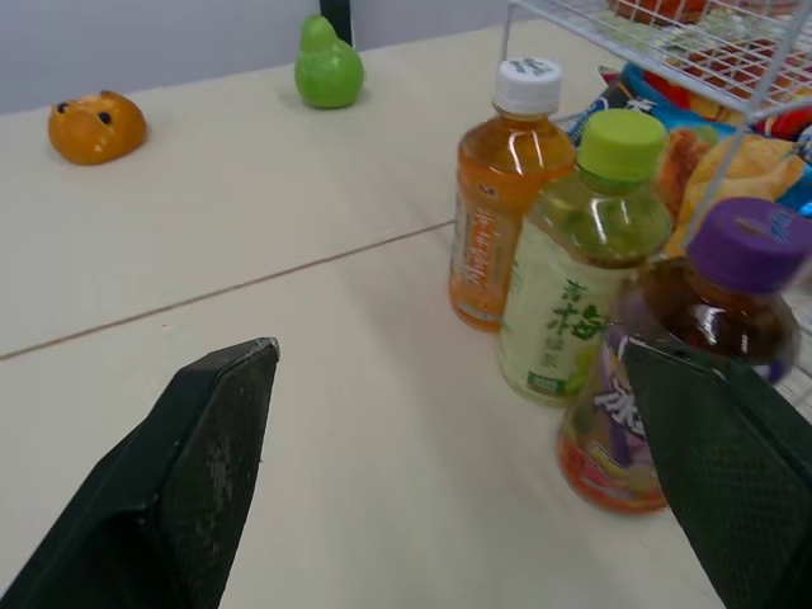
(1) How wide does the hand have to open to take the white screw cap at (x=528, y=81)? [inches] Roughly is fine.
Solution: 1
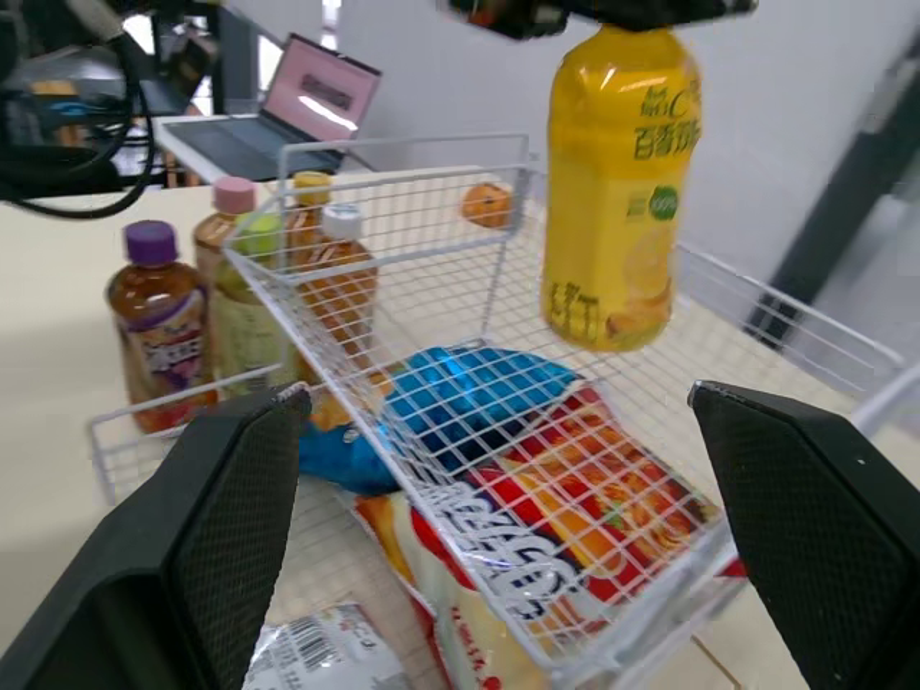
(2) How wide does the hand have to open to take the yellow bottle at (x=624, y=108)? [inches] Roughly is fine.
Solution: 2
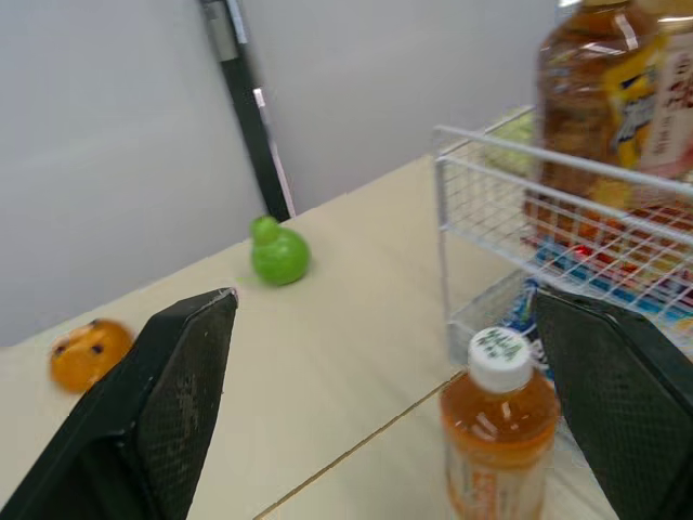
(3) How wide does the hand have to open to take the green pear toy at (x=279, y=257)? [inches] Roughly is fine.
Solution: 3
